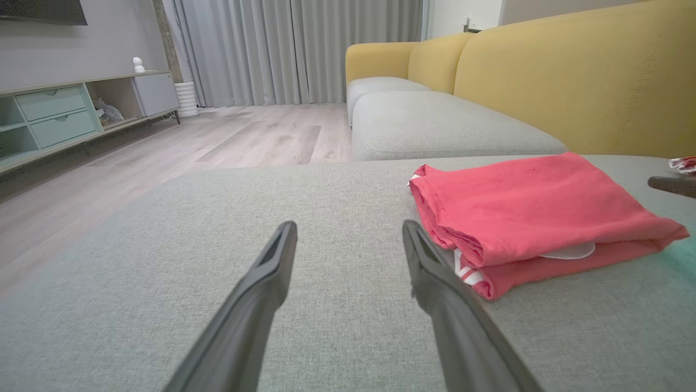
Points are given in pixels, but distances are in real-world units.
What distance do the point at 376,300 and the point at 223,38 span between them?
154.93 inches

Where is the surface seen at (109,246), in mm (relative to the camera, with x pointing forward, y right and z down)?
(283, -263, 43)

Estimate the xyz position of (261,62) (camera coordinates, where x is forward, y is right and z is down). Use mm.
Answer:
(3283, -1082, -1816)

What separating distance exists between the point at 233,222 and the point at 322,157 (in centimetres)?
136.5

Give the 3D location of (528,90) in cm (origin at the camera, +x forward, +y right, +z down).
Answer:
(89.9, 62.5, -40.7)

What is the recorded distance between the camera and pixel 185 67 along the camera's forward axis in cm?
319.4

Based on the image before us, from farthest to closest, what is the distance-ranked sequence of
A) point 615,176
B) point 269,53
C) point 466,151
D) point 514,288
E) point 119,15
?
point 269,53, point 119,15, point 466,151, point 615,176, point 514,288

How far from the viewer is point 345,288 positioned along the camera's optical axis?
21.1 cm

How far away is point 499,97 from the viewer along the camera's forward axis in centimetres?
107.3

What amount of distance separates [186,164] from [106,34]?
1.635 meters

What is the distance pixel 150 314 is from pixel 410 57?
9.268 ft

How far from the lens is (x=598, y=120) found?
64.3 centimetres

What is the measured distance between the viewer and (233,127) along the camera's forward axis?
2409 mm

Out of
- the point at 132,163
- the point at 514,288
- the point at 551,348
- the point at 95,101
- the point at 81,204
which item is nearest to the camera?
the point at 551,348

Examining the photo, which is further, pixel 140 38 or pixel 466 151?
pixel 140 38

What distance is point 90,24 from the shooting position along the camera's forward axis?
6.298 feet

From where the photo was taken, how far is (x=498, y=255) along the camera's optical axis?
6.98 inches

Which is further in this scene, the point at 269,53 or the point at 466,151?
the point at 269,53

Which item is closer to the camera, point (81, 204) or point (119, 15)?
point (81, 204)

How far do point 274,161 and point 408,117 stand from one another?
975mm

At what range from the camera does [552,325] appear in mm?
179

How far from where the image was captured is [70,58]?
1775 mm

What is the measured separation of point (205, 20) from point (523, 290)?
4080 millimetres
